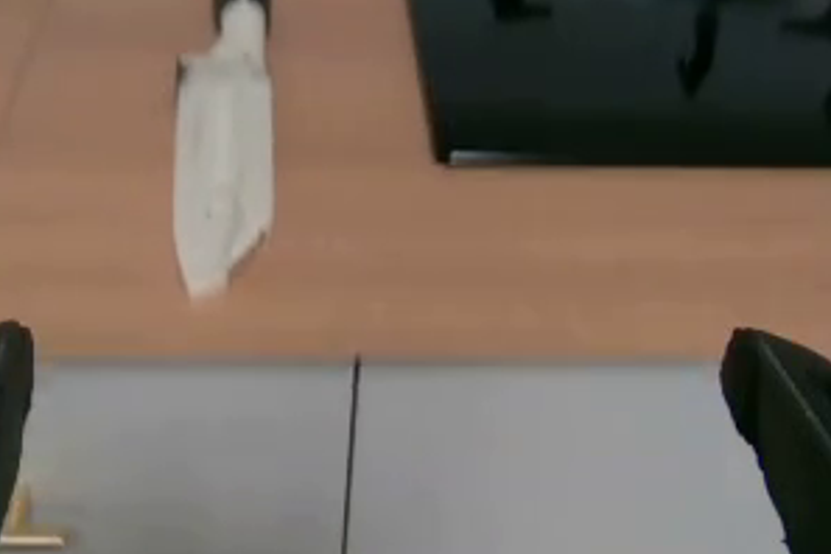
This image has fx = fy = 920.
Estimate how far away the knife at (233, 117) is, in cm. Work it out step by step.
True span ≈ 4.3 cm
Opposite edges: (174, 117), (272, 117)
Apparent span = 272 − 174 = 98 px
Distance = focal length × true span ÷ apparent span = 920 × 4.3 ÷ 98 = 40.4 cm
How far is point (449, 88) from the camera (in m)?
0.429
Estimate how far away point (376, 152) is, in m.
0.403
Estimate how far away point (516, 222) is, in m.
0.377
